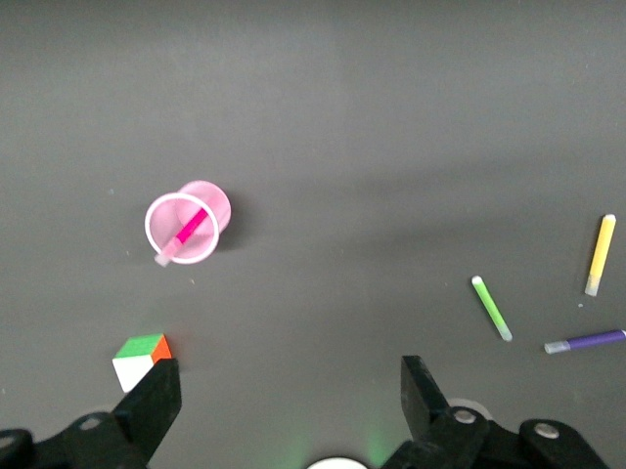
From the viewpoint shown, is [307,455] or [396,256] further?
[307,455]

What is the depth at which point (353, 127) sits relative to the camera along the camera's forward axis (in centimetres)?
51.9

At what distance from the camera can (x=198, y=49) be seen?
0.48 meters

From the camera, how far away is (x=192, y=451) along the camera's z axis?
2.344ft

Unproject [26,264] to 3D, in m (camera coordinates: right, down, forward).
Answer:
(-0.448, 0.040, 0.582)

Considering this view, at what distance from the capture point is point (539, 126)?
0.52m

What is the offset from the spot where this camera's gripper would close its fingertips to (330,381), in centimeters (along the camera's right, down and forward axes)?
(3.5, 18.8, 49.7)

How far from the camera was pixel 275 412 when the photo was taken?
2.245 ft

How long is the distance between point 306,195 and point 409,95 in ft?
0.64

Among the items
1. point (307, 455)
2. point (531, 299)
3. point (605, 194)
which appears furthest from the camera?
point (307, 455)

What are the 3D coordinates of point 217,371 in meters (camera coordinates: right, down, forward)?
(-0.170, 0.230, 0.653)

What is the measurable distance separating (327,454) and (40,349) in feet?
1.78

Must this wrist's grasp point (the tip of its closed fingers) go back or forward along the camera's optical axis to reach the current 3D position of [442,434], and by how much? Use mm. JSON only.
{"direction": "back", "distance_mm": 66}

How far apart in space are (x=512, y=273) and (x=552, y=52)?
315 mm

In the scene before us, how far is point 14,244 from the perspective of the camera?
22.50 inches

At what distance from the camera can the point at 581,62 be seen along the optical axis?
1.616ft

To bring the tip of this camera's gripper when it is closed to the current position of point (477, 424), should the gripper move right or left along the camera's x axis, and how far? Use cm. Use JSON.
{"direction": "right", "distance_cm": 5.4}

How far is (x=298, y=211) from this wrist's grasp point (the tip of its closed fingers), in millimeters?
407

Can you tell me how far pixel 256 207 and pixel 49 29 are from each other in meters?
0.34

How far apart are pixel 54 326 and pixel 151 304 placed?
0.17 m

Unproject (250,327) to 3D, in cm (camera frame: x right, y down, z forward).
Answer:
(-10.7, 14.7, 62.4)

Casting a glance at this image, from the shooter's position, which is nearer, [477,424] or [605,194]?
[477,424]

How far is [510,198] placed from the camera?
1.816 feet

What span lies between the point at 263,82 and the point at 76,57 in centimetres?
24.2

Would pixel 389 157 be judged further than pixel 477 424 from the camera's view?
Yes

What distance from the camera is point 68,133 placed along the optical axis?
20.38 inches

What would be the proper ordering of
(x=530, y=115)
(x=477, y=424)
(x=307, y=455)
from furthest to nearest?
1. (x=307, y=455)
2. (x=530, y=115)
3. (x=477, y=424)
